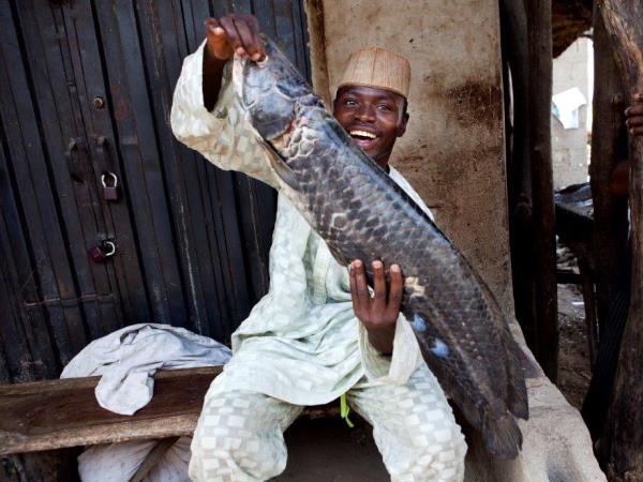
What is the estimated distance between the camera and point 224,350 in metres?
2.84

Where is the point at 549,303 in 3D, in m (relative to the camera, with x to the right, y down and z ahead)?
(1.63, 0.45, 4.02)

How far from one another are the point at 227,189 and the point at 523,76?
2.47m

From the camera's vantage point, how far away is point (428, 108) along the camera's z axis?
9.78 feet

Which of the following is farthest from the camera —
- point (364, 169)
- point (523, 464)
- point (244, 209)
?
point (244, 209)

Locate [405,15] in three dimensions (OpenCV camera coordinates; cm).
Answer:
(43, -115, 286)

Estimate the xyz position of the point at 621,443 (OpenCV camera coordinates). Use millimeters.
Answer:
(1287, 873, 2414)

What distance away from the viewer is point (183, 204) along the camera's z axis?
2941 mm

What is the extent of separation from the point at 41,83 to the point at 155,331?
135cm

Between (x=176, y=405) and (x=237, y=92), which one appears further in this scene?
(x=176, y=405)

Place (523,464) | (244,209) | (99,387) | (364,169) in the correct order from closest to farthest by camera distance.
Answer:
(364,169) → (523,464) → (99,387) → (244,209)

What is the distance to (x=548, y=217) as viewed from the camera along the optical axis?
12.8 feet

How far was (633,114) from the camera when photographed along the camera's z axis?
2.11m

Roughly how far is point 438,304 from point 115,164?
1.96 meters

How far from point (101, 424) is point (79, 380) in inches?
16.6

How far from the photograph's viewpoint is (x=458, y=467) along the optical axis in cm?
185

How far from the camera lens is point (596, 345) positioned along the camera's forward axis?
386 cm

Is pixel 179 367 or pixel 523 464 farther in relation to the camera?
pixel 179 367

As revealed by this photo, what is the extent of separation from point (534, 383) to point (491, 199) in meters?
1.08

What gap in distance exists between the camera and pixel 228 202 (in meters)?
2.96

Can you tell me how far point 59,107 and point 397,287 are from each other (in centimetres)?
209

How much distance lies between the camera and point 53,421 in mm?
2273

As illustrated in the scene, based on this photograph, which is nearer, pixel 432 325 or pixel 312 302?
pixel 432 325
